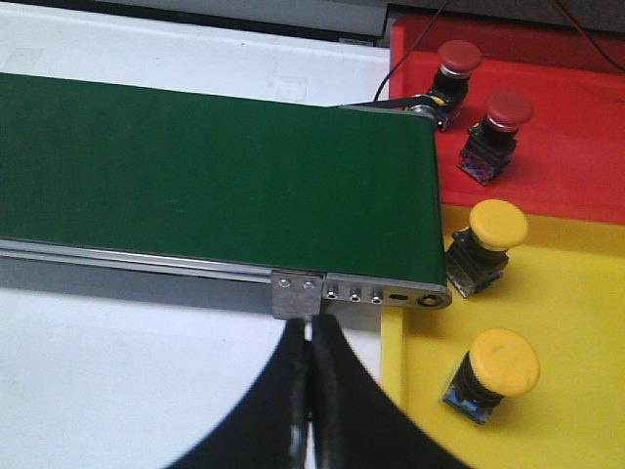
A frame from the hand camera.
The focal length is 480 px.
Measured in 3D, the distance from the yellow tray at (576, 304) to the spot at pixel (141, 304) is 0.33 m.
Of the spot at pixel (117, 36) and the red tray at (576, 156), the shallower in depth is the red tray at (576, 156).
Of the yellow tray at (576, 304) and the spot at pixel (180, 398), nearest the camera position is the spot at pixel (180, 398).
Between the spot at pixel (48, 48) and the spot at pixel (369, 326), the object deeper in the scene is the spot at pixel (48, 48).
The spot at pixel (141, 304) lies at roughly 0.36 m from the camera.
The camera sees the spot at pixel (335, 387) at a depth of 0.08 m.
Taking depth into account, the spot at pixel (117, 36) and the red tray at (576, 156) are 0.49 m apart.
